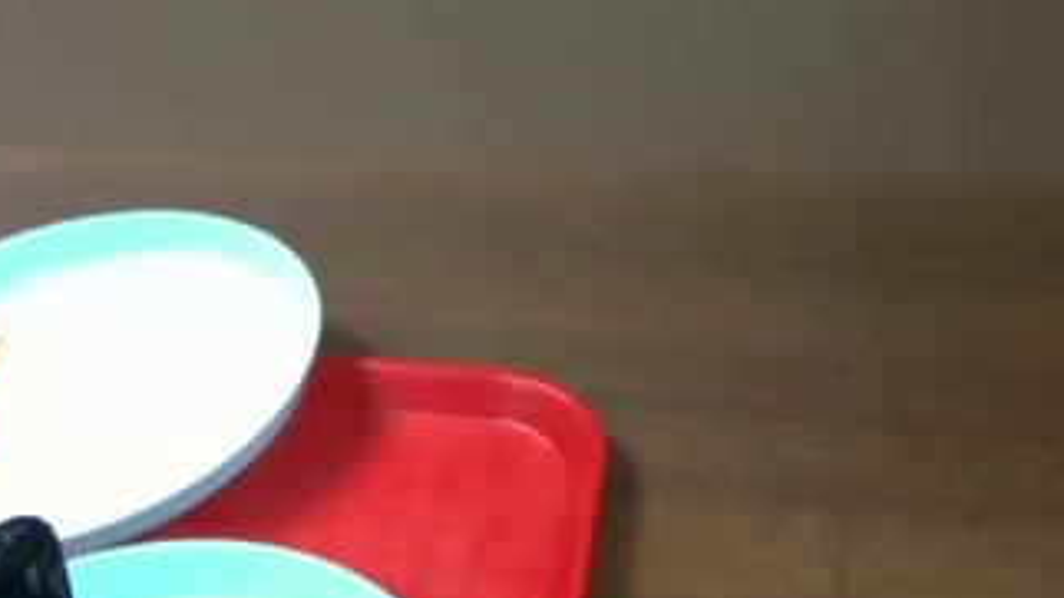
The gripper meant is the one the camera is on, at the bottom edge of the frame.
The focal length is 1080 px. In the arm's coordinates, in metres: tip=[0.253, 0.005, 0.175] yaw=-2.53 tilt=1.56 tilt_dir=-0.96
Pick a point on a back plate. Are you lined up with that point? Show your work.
Back plate: pixel (64, 378)
Spot straight below the gripper: below the picture
Gap right in the picture ≈ -0.201 m
Gap up in the picture ≈ 0.272 m
Picture right, in the arm's axes = (cos(yaw), sin(yaw)) = (cos(-2.53), sin(-2.53)) = (-0.819, -0.574)
Picture up, in the arm's axes = (-sin(yaw), cos(yaw)) = (0.574, -0.819)
Move = gap right × picture right + gap up × picture up = -0.201 × (-0.819, -0.574) + 0.272 × (0.574, -0.819) = (0.321, -0.107) m
Goal = tip + move = (0.253, 0.005) + (0.321, -0.107) = (0.574, -0.102) m
Length of the move = √(0.321² + (-0.107)²) = 0.338 m
Lined up (within 0.02 m)? 0.338 ≥ 0.02, so no
